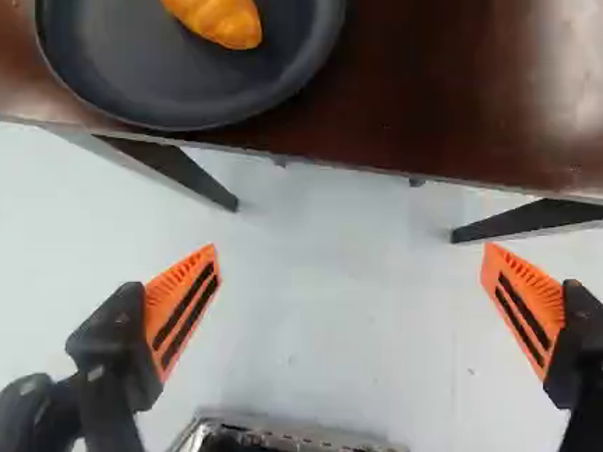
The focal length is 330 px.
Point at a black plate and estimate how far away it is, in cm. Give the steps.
Position in the image: (115, 48)
Edges: (36, 4), (344, 4)
Span in pixels = 344 - 36 = 308 px
True span ~ 24.7 cm
Depth = focal length * true span / span in pixels = 330 * 24.7 / 308 = 26.5 cm
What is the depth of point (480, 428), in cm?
85.0
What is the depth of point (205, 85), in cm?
26.7
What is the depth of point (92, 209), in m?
0.88
